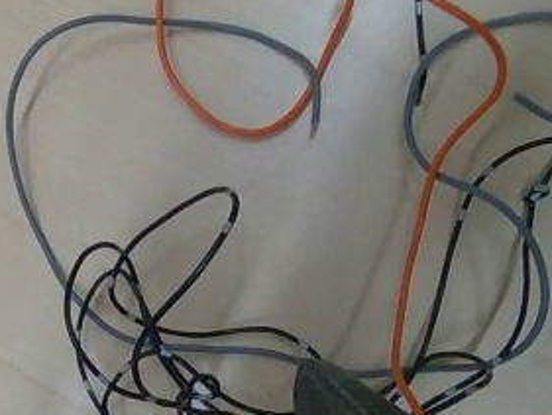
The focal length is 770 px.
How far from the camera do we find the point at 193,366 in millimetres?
206

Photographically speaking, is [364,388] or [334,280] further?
[334,280]

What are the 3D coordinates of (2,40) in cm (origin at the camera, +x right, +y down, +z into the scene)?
(-7.6, -4.7, 21.2)

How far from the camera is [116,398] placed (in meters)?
0.21

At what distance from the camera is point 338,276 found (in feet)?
0.67

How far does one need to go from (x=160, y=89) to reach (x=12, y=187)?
0.163 feet

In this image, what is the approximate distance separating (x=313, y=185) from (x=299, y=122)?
17 millimetres

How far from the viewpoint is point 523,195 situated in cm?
20.4

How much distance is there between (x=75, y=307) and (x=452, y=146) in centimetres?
10.6

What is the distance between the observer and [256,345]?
0.20m

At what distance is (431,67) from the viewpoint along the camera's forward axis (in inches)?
8.13

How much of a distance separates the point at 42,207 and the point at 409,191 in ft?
0.32

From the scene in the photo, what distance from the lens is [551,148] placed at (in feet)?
0.67

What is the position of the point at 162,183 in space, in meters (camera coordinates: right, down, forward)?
(-0.031, -0.006, 0.208)

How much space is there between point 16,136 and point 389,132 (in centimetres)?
10.1

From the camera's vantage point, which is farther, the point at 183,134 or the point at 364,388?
the point at 183,134

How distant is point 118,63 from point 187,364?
8.4 centimetres

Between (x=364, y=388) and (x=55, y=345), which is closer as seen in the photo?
(x=364, y=388)

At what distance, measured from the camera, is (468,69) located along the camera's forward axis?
20.6cm

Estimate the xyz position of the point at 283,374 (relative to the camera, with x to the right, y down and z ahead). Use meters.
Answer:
(0.002, 0.045, 0.205)

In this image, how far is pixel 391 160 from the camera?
0.21 meters
